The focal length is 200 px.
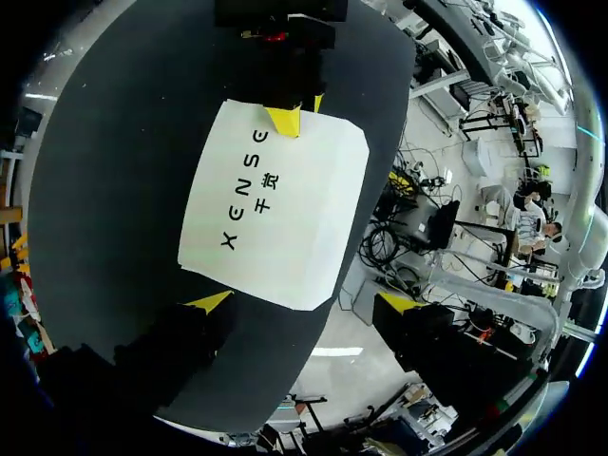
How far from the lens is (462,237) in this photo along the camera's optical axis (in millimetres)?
1638

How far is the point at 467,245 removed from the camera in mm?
1687

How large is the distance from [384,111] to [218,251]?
0.34m

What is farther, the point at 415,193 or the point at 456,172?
the point at 456,172

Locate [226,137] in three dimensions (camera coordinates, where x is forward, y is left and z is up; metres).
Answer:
(0.188, 0.084, 0.092)

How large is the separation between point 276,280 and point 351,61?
368mm

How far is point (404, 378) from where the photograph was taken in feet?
5.85

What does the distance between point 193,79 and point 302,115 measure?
180 millimetres

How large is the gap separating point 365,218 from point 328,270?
0.14 m

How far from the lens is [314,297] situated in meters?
0.19

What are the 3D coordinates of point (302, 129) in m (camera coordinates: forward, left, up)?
(0.181, 0.003, 0.091)

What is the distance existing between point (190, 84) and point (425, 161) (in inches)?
63.86

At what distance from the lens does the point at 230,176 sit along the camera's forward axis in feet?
0.61

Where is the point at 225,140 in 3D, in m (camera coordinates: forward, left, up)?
(0.188, 0.085, 0.088)

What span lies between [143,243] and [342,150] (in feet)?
0.89

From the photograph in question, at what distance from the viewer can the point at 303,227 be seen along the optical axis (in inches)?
7.08

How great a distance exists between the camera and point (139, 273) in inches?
8.04

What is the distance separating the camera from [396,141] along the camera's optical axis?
31.0 cm

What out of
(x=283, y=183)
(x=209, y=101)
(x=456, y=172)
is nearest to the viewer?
(x=283, y=183)

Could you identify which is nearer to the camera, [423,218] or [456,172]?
[423,218]

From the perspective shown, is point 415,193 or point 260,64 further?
point 415,193

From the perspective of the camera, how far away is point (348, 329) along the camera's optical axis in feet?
4.10

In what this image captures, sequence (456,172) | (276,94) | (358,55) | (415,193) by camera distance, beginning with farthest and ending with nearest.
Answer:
(456,172) > (415,193) > (358,55) > (276,94)
